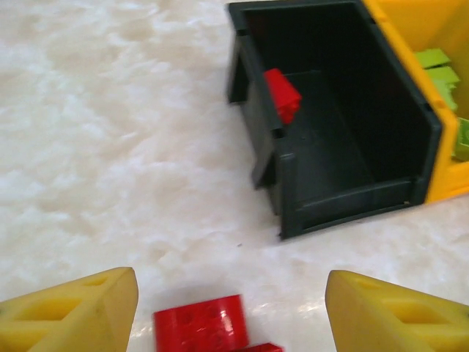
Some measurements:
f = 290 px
Q1. L/R offset to the black bin at (354,155) from the tips? Use inches. Use signs: + is right.
A1. 4.5

Q2. Is the yellow bin at (415,26) less than 30 inches away from the gripper tips or not? Answer yes or no.
A2. yes

Q3. Approach-axis distance from fingertips to the red lego at (287,98), please. Use inches.
A3. 7.1

Q4. Relative to my fingertips, how far to the side is the red lego at (287,98)? Use inches. Positive means right.
A4. 1.8

Q5. How deep is the black bin at (354,155) relative to the fingertips, in the gripper's pointing direction? Use inches.
A5. 7.1

Q6. In the wrist cam, what up/down offset separates the end effector's pointing axis from the red lego at (287,98)? Use inches. Use signs: + is down.
A6. -1.0

